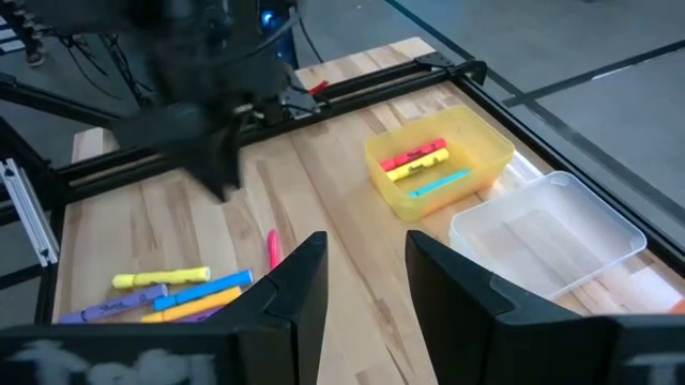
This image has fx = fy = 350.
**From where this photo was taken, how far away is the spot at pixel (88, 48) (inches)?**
About 55.4 inches

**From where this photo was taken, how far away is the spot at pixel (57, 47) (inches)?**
About 55.0 inches

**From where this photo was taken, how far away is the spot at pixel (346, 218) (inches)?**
About 19.8 inches

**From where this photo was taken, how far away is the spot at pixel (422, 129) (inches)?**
About 22.0 inches

